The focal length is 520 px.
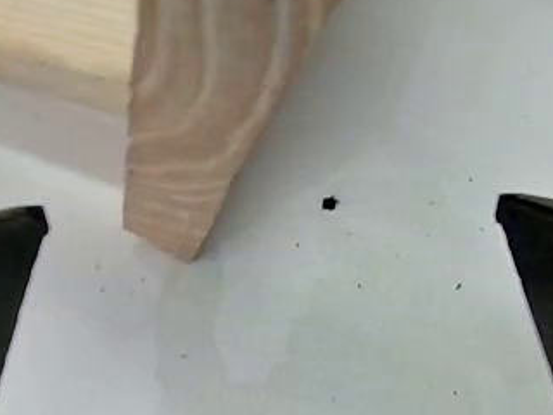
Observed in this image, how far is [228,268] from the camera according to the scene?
0.536 ft

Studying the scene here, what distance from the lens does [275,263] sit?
167 millimetres

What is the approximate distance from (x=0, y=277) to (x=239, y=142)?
4.8 cm

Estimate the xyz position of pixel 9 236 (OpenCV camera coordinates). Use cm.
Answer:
(-4.5, 0.5, 8.5)

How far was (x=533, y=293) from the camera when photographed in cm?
9.2

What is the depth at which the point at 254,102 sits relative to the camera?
0.09 metres

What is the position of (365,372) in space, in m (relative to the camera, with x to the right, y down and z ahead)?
(0.027, 0.050, 0.162)

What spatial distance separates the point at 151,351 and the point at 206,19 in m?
0.10

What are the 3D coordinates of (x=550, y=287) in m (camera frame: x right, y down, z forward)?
(0.043, 0.013, 0.087)

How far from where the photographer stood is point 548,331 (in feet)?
0.29

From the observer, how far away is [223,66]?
8.4cm

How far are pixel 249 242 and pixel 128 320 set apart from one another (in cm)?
4.4

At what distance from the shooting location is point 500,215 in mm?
103

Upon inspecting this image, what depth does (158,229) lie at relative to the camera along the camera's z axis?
150mm

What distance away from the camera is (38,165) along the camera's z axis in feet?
0.53

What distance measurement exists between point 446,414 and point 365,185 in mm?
76
